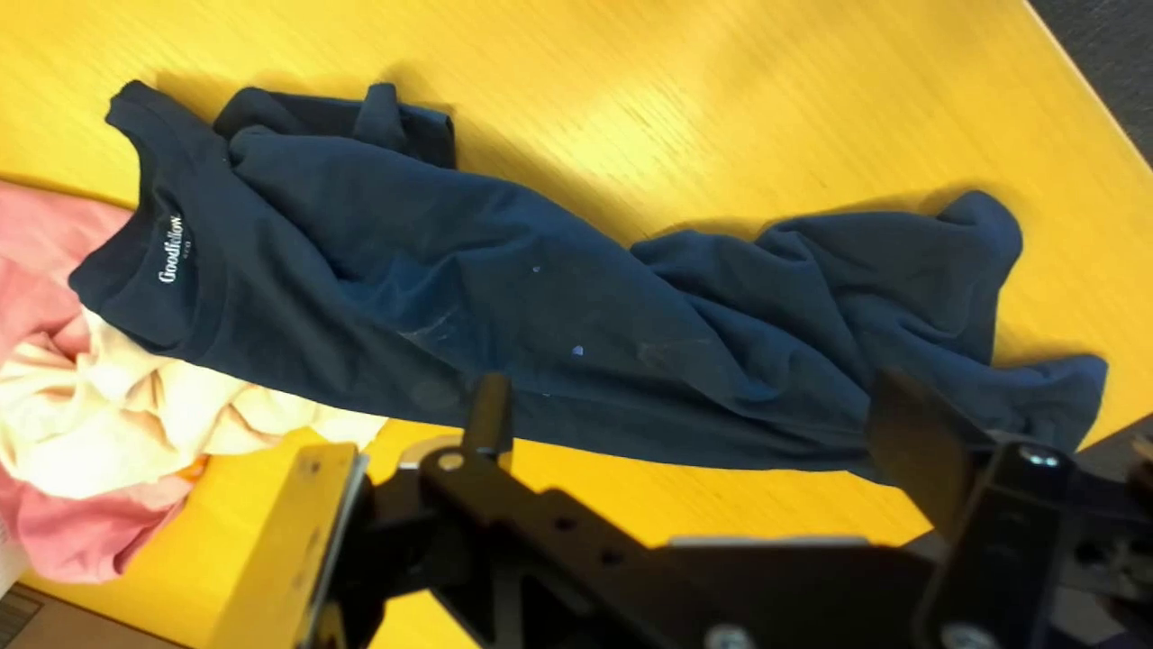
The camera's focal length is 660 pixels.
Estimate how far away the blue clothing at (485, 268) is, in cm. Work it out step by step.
Real size ≈ 54.2 cm
Edges: (138, 205), (1104, 381)
Apparent size = √((1104 - 138)² + (381 - 205)²) = 982 px
Distance from the camera = focal length × real size / apparent size = 660 × 54.2 / 982 = 36.4 cm
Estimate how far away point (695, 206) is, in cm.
36.7
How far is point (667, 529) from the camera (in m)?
0.484
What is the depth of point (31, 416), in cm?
40.4
